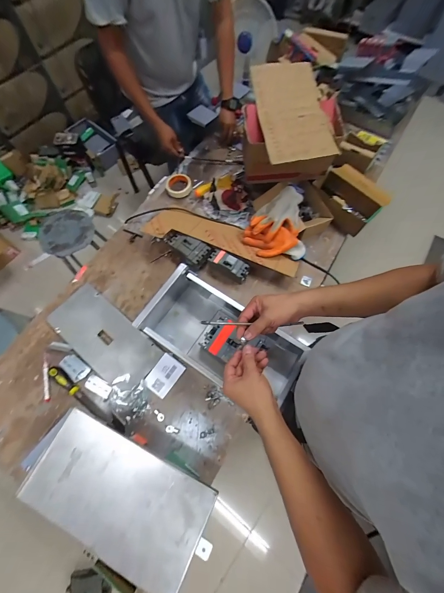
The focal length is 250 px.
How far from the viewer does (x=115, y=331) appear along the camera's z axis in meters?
0.745

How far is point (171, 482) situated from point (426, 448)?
1.749 ft

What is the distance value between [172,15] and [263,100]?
0.393 m

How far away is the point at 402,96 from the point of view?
3.371 feet

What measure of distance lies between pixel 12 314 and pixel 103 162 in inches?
45.58

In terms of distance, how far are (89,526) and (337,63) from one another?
189.6cm

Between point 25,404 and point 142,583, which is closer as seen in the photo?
point 142,583

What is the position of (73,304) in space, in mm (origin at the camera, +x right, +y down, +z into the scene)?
(-456, 25, 753)

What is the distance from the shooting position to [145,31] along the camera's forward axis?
78.6cm

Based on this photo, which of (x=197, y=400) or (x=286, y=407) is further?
(x=197, y=400)

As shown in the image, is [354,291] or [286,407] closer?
[354,291]

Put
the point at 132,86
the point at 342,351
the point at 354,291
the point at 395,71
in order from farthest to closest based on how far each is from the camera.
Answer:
1. the point at 395,71
2. the point at 132,86
3. the point at 354,291
4. the point at 342,351

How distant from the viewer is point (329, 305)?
1.443ft

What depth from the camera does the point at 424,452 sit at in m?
0.180

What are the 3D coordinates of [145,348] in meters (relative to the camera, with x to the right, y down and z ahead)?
(-0.225, 0.154, 0.725)

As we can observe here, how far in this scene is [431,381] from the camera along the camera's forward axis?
0.677 ft

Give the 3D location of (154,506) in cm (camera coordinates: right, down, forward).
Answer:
(-14.5, 44.7, 52.3)

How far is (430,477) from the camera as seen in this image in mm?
170

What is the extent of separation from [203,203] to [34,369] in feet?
2.516

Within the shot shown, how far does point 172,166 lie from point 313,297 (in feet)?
3.869

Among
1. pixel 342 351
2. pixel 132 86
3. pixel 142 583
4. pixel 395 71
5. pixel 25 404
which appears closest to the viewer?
pixel 342 351

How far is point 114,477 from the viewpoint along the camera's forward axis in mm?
552

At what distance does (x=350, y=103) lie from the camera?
1.078 meters
